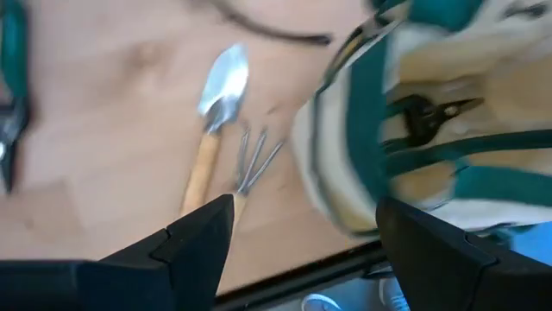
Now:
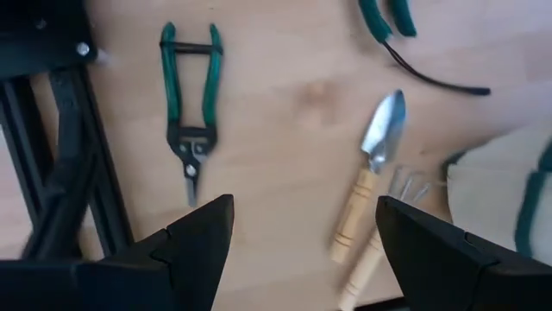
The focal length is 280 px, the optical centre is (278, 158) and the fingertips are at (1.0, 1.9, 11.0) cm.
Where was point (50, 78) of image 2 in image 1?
out of view
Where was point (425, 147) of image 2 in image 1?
[275, 103]
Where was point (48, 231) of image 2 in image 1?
out of view
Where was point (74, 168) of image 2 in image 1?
out of view
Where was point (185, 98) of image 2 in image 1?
out of view
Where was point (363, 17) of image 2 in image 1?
out of view
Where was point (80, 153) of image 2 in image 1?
out of view
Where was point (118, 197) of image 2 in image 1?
out of view
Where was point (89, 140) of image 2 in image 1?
out of view
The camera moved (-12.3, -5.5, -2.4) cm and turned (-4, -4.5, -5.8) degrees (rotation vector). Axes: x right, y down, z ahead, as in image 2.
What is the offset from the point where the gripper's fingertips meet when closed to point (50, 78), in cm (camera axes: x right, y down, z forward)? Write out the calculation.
Match in image 1: out of view, so can't triangulate
Depth ~ 23.7 cm
Right of the camera ~ -19.6 cm
Down from the camera ~ -6.9 cm
From the fingertips = (right, down, depth) - fingertips = (-19.6, -6.9, 23.7) - (1.0, 1.9, 11.0) = (-20.6, -8.8, 12.7) cm
Would the fingertips close on that exact spot? no
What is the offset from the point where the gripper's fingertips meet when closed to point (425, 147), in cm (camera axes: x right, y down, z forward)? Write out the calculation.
Match in image 1: (275, 103)
Lens distortion: small
Corrected for the turn = (275, 103) rotated by (4, 4.5, 5.8) degrees = (304, 83)
Shift in x = 304 - 425 = -121 px
Pixels from centre = 304 - 278 = 26 px
Depth = (focal length * move right - pixels from centre * move ahead) / shift = (280 * (-12.3) - 26 * (-2.4)) / (-121) = (-3444 - (-62.4)) / (-121) = -3381.6 / (-121) = 27.9 cm
Right of the camera ~ 14.8 cm
Down from the camera ~ -1.1 cm
From the fingertips = (right, down, depth) - fingertips = (14.8, -1.1, 27.9) - (1.0, 1.9, 11.0) = (13.8, -3.0, 16.9) cm
Would the fingertips close on that exact spot? no
